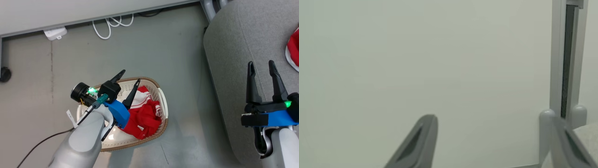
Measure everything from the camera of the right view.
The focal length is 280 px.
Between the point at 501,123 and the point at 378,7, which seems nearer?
the point at 378,7

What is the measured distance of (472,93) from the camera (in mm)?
625

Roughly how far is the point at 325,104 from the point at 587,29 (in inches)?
22.94

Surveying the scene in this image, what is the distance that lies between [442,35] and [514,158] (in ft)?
1.157

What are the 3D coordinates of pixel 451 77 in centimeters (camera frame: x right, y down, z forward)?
(0.8, -1.3, 61.3)

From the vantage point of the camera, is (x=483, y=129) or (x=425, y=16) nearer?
(x=425, y=16)

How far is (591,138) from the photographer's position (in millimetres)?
343

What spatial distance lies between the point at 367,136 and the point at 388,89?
0.428 ft

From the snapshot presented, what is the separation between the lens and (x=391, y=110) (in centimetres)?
64.4

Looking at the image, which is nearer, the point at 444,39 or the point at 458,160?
the point at 444,39

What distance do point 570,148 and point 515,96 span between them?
55.2 cm

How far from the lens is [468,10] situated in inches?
22.11

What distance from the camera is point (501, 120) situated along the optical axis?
64.9cm

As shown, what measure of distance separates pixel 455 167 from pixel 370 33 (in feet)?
1.205

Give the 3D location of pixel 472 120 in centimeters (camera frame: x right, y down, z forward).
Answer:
(5.6, 8.4, 65.0)

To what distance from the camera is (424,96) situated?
629 mm

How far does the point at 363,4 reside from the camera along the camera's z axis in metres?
0.567

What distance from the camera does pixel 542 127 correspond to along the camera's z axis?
651 mm

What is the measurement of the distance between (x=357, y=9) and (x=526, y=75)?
0.360m

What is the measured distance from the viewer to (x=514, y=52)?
0.589 metres

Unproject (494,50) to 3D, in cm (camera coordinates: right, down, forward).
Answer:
(9.7, -7.0, 58.8)
